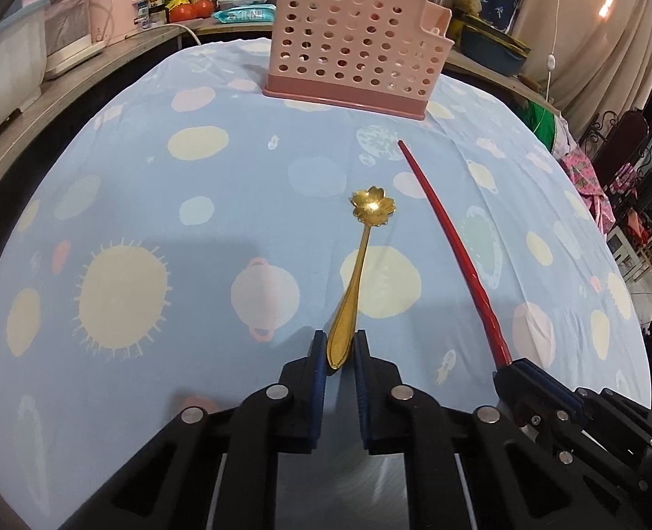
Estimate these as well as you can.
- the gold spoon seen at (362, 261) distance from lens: 6.2 inches
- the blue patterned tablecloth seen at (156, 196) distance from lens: 6.3 inches
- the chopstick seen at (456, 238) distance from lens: 6.9 inches
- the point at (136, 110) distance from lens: 8.5 inches
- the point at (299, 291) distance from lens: 5.6 inches
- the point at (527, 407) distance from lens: 3.8 inches
